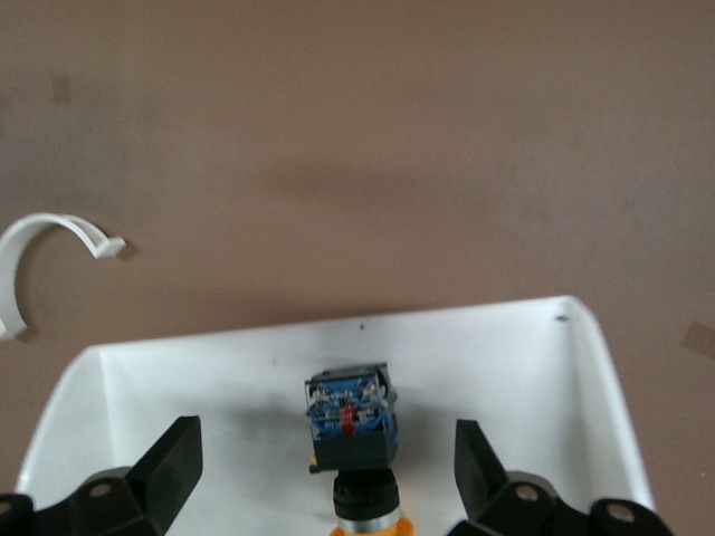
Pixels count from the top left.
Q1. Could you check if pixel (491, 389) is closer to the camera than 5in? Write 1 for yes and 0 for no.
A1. 0

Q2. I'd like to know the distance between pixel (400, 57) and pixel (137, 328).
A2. 15.9in

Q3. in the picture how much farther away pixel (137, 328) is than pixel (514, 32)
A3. 4.0in

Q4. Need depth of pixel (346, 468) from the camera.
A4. 7.5in

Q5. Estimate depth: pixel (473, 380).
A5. 8.2in

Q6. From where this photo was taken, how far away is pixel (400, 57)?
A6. 16.1in

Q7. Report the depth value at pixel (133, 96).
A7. 18.6in

